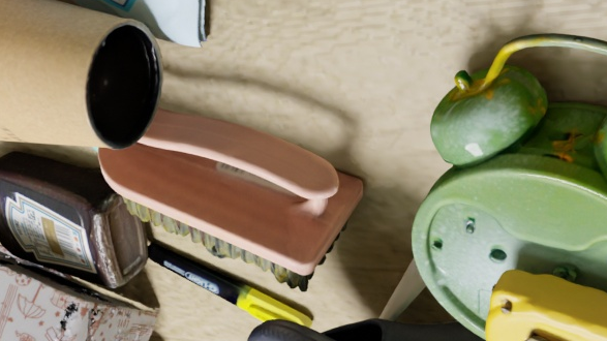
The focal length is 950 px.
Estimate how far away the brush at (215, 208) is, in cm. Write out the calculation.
Edges: (98, 151), (331, 249)
Actual size across the view ≈ 13.3 cm
Size in the image = √((331 - 98)² + (249 - 151)²) = 253 px
Distance from the camera = focal length × actual size / size in the image = 950 × 13.3 / 253 = 49.9 cm
